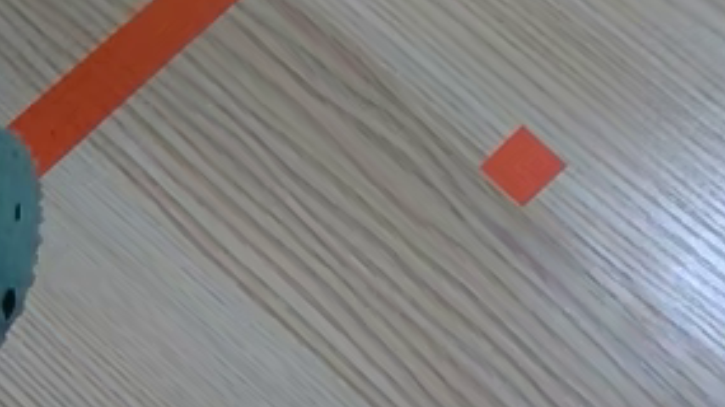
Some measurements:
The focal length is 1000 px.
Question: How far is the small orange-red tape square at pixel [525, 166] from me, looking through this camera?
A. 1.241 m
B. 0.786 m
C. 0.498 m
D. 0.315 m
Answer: D

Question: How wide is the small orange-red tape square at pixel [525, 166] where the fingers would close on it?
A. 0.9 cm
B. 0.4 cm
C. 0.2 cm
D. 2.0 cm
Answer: D

